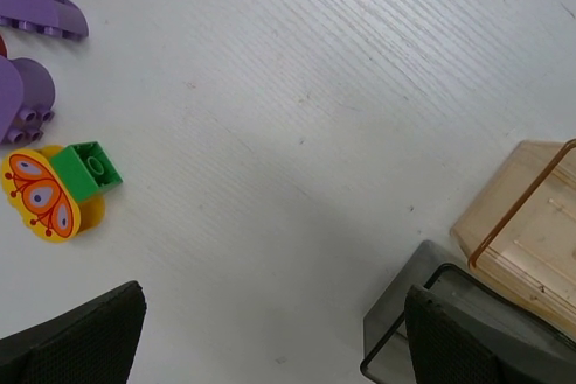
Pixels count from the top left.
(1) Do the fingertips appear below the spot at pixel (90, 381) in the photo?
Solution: no
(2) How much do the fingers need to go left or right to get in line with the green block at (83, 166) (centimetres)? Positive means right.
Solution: -12.2
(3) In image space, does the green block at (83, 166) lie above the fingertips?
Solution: yes
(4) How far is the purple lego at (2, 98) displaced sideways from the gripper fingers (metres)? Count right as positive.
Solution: -0.169
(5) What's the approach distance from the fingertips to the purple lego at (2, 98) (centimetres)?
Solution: 15.6
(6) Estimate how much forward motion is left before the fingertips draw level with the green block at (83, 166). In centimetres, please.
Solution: 12.9
